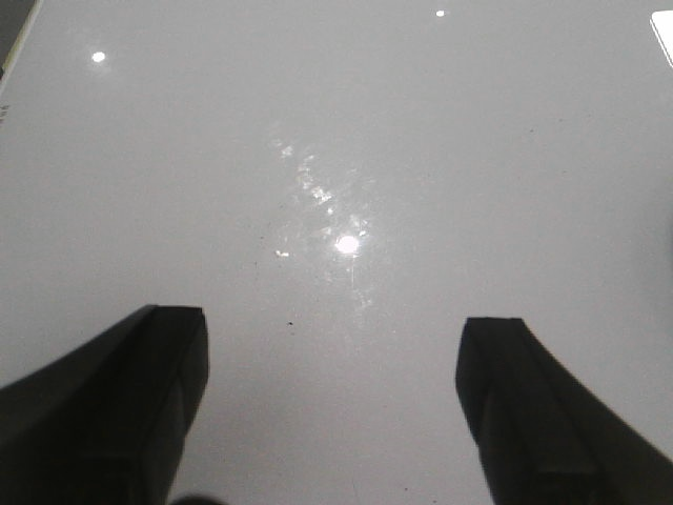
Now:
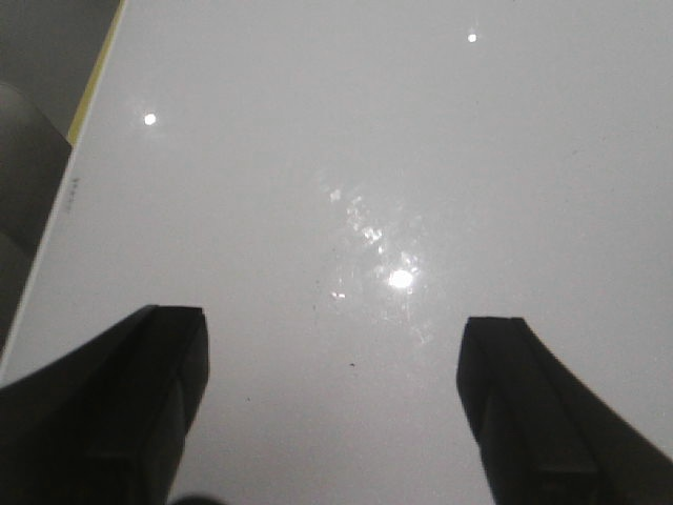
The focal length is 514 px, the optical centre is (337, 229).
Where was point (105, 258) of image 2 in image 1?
[32, 194]
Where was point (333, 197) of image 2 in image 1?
[285, 153]
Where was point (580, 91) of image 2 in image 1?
[542, 71]
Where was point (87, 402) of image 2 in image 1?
on the gripper
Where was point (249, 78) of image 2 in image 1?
[207, 19]
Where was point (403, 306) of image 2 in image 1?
[347, 269]
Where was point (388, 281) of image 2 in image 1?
[335, 243]
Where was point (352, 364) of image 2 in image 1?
[290, 323]
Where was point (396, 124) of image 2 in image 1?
[358, 85]
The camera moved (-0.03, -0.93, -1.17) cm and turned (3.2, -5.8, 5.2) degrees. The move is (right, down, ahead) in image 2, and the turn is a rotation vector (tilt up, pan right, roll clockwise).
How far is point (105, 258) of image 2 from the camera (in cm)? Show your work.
Same point in image 1: (32, 194)
Lens distortion: small
Corrected for the turn = (32, 194) rotated by (-3.2, 5.8, -5.2) degrees = (98, 248)
Parallax in y = 248 - 258 = -10 px
Pixels from centre = 248 - 229 = 19 px
Depth = (focal length * move down - pixels from centre * move ahead) / parallax = (514 * (-0.93) - 19 * (-1.17)) / (-10) = (-478.02 - (-22.23)) / (-10) = -455.79 / (-10) = 45.6 cm
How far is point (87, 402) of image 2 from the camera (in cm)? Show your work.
Same point in image 1: it moves with the camera, so can't triangulate
Depth ~ 7.8 cm
